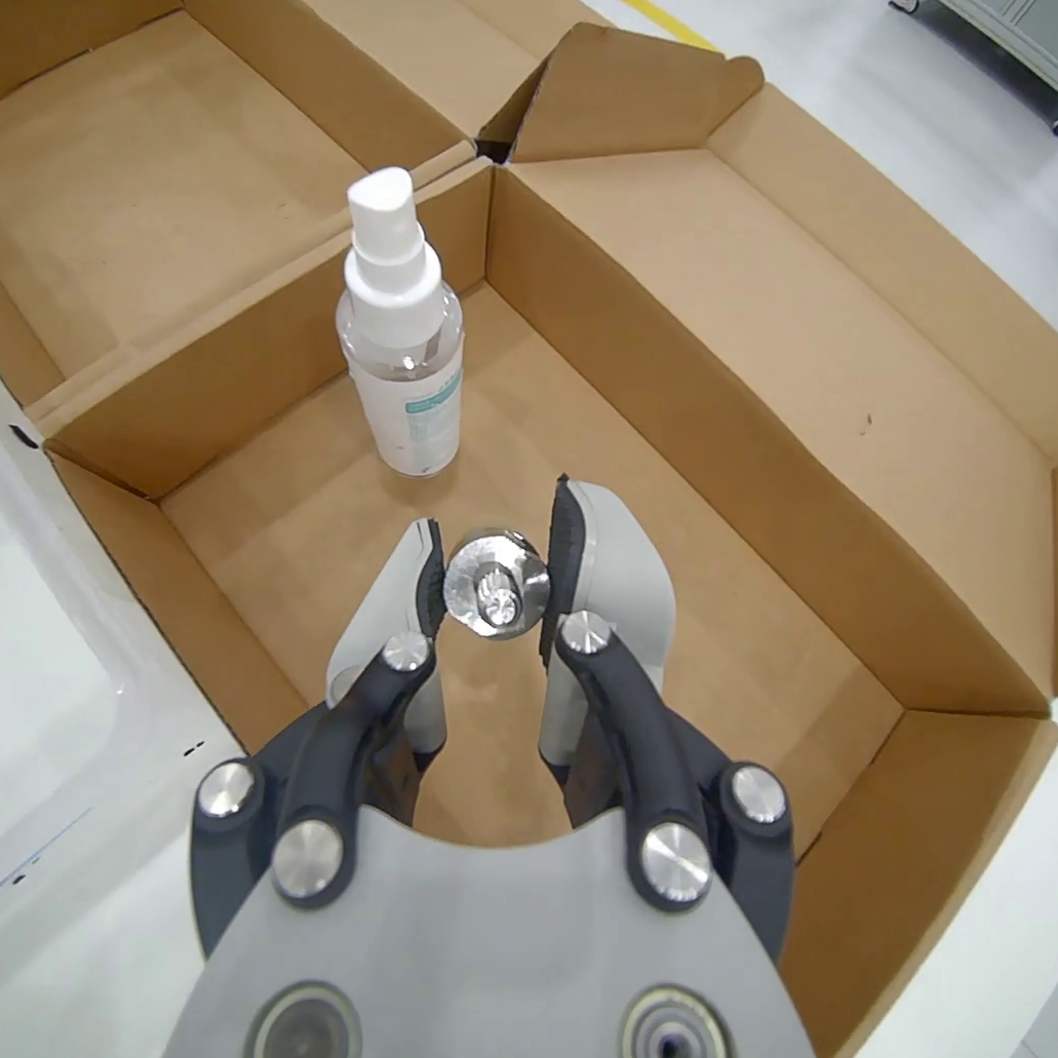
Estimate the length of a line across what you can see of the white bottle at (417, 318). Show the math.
Physical size ~ 3.7 cm
Edge pixels: (341, 341), (460, 306)
Size in the image = sqrt((460 - 341)**2 + (341 - 306)**2) = 124 px
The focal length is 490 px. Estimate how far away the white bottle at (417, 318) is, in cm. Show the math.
Depth = focal length * physical size / size in the image = 490 * 3.7 / 124 = 14.6 cm
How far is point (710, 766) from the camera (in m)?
0.076
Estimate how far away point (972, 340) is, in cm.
28.2
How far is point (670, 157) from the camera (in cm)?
28.3
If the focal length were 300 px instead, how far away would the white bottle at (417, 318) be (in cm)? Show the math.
Depth = focal length * physical size / size in the image = 300 * 3.7 / 124 = 9.0 cm
